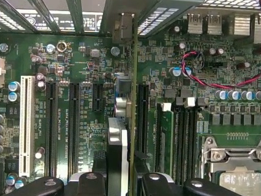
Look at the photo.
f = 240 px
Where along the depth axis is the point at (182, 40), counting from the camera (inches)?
9.0 inches.
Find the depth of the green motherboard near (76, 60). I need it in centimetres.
21.6 centimetres.
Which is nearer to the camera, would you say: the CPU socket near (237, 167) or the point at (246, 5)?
The point at (246, 5).
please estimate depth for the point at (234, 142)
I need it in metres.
0.245 metres.
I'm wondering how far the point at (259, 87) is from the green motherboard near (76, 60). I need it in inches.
7.0 inches.
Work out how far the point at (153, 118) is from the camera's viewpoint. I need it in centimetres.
23.1 centimetres.
